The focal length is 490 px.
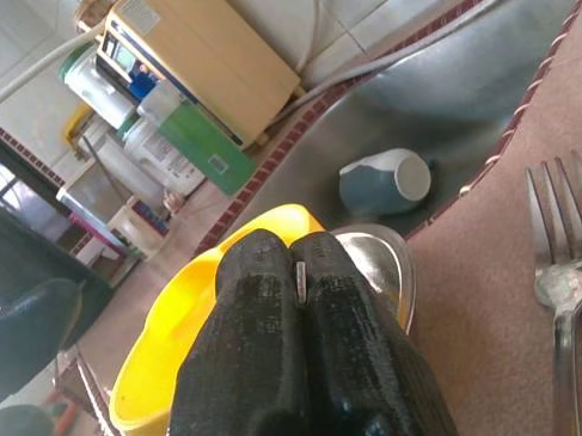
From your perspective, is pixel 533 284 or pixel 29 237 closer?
pixel 533 284

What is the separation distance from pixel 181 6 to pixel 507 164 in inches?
23.51

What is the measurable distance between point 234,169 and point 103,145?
20.21 inches

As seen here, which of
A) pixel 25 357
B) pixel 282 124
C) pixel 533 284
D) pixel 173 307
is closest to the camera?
pixel 533 284

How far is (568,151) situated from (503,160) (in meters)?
0.031

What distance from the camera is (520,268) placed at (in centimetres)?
16.5

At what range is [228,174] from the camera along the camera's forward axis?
2.117ft

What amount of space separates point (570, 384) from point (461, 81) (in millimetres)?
445

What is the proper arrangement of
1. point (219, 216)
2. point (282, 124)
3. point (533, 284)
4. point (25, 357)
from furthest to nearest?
point (282, 124)
point (219, 216)
point (25, 357)
point (533, 284)

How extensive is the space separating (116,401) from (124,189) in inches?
31.61

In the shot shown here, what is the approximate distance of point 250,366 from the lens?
5.8 cm

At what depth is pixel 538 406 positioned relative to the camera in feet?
0.415

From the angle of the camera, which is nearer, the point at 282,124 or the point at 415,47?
the point at 415,47

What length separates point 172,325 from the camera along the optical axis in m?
0.241

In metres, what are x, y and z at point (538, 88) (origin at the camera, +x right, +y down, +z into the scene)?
(0.120, -0.063, 0.243)

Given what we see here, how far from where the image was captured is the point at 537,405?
0.417 ft

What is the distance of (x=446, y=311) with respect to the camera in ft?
0.583

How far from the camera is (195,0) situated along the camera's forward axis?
2.276ft

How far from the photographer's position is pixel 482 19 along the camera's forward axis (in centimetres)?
44.6

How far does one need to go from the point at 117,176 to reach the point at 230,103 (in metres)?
0.405

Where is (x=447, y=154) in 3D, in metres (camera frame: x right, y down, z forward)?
(0.187, -0.076, 0.593)

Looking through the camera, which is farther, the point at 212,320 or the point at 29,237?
the point at 29,237

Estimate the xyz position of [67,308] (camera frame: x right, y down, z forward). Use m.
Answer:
(-0.092, 0.037, 0.191)
